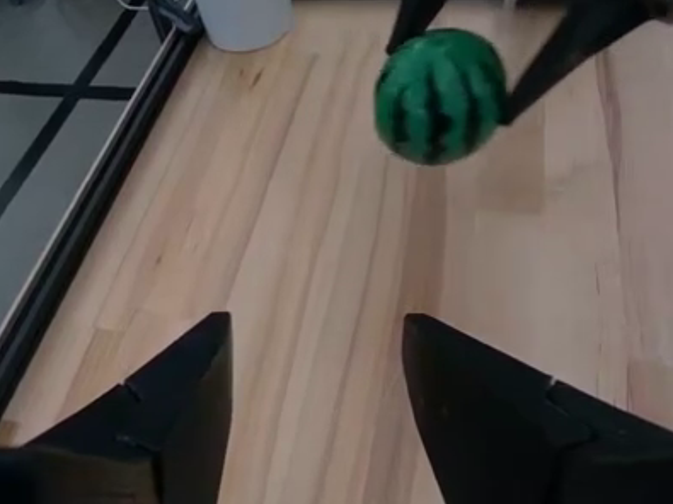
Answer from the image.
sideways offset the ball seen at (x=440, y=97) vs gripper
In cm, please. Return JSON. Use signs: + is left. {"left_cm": -5.8}
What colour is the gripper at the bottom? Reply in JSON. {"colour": "black"}
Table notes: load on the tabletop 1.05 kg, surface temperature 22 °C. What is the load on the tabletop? 1.05 kg
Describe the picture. A green ball striped like a watermelon is held by dark gripper fingers above a pale wooden table, with another pair of black gripper jaws in the foreground.
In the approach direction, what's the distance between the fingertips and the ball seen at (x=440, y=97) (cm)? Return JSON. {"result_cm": 13.5}
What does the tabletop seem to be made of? The tabletop seems to be made of wood.
